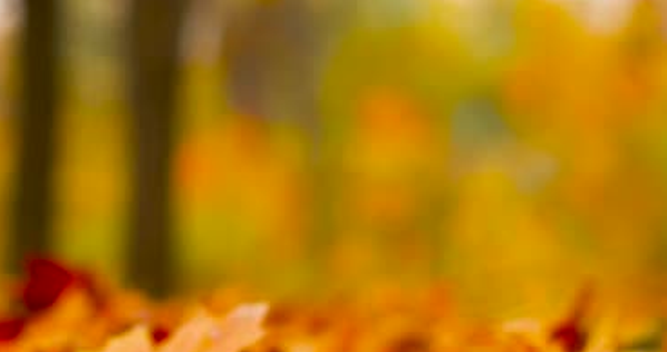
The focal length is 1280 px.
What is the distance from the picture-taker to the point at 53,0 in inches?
261

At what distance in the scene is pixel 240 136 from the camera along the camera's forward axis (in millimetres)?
17085

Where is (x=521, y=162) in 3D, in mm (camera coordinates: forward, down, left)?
(16490, -175, -2422)

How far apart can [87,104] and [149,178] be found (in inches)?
366

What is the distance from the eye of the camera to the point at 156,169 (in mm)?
6477

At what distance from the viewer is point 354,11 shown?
18.1m

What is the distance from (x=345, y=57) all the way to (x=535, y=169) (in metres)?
3.02

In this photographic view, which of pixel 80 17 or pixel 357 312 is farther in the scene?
pixel 80 17

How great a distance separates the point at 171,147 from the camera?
6530mm

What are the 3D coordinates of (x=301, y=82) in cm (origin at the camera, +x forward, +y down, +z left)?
(1677, -122, 42)

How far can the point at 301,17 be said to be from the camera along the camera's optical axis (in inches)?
659

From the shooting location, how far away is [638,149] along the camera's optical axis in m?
13.9

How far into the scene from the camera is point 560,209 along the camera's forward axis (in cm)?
1515

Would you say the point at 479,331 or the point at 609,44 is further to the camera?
the point at 609,44

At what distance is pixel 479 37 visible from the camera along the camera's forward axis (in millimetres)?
17825

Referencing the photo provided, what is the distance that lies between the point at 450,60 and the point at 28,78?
38.8ft

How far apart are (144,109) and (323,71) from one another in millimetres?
10781

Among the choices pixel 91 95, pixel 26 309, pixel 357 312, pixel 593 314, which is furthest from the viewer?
pixel 91 95

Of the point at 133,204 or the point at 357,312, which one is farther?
the point at 133,204

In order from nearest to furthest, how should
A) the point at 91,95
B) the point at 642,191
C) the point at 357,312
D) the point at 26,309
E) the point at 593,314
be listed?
the point at 26,309 → the point at 593,314 → the point at 357,312 → the point at 642,191 → the point at 91,95

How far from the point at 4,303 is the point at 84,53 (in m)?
18.8

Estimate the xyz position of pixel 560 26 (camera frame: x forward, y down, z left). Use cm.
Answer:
(1543, -180, -274)

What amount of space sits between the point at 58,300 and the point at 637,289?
21.4ft
